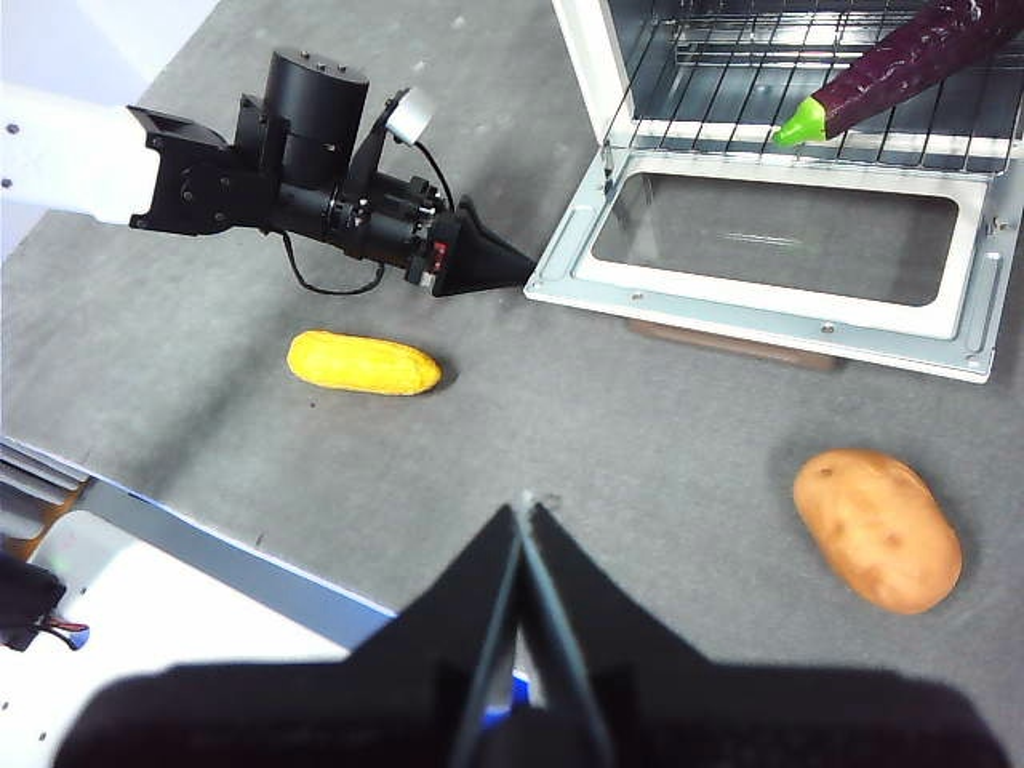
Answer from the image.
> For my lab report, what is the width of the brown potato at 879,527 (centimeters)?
My estimate is 6.1 centimeters.
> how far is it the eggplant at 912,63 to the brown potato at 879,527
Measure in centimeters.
27.4 centimeters or so.
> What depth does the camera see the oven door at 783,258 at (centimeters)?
Close to 51.7 centimeters.
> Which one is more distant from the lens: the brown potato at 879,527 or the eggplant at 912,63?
It's the eggplant.
